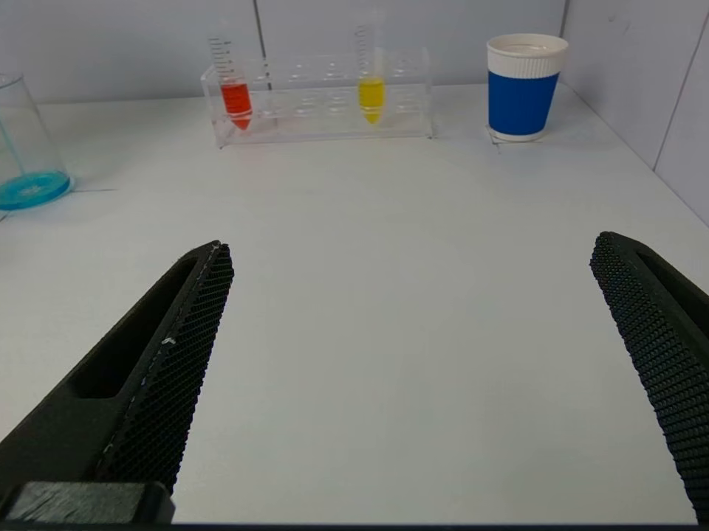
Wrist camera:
**does the camera sit more than 50 inches from the point at (251, 133)
(Y/N)**
N

**For the log: distance between the point at (431, 474) and the point at (251, 133)?**
~17.1 inches

**I'd like the distance from the camera to the point at (318, 91).**
~25.9 inches

**Which is the far one, the point at (592, 202) or the point at (230, 366)?**
the point at (592, 202)

**How far into the scene is the point at (91, 327), counting from the camera?**
~12.6 inches

**Estimate the camera's range to the point at (431, 474).**
~8.7 inches

**Where along the depth axis is the point at (584, 43), counting from the camera?**
~22.2 inches

